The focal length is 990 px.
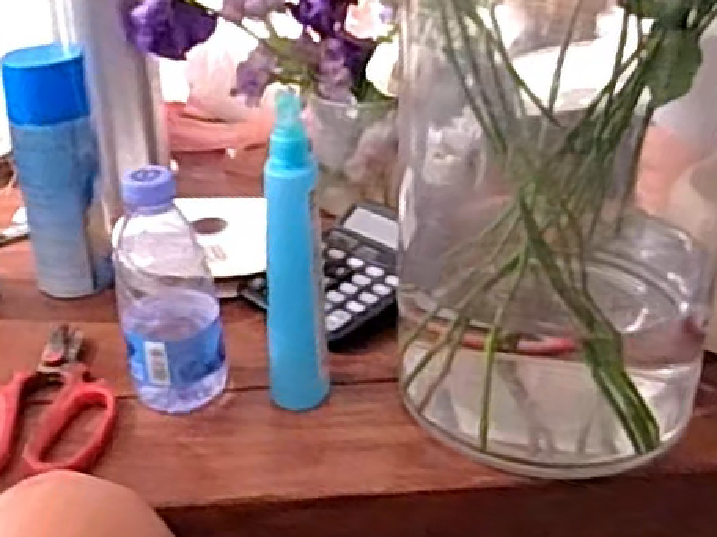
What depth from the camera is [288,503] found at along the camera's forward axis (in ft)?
1.942

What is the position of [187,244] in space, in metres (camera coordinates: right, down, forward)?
(-0.114, -0.016, 0.651)

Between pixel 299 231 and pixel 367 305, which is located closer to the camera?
pixel 299 231

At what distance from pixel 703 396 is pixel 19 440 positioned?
446 millimetres

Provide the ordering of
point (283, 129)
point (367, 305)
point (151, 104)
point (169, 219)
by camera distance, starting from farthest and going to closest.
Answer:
point (151, 104) → point (367, 305) → point (169, 219) → point (283, 129)

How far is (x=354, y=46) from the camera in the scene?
2.820 feet

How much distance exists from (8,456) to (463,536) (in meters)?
0.286

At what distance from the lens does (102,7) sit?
33.17 inches

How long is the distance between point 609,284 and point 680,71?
0.647ft

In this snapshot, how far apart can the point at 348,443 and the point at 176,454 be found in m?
0.109

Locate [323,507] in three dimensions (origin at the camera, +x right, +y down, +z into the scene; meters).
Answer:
(-0.022, 0.144, 0.596)

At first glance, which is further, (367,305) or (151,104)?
(151,104)

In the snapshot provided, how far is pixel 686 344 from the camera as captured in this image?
625 mm

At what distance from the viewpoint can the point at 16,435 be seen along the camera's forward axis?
62.2cm

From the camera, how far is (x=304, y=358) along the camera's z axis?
0.645 meters

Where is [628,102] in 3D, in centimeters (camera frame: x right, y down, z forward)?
(14.7, -9.1, 55.3)

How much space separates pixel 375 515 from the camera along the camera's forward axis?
601mm

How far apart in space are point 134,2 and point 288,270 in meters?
0.360

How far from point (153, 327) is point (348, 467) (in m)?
0.158

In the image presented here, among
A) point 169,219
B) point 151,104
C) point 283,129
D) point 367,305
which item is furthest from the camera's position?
point 151,104

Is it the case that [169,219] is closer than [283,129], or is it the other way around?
[283,129]

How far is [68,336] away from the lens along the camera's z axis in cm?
71.5

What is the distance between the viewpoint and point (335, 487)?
597 millimetres
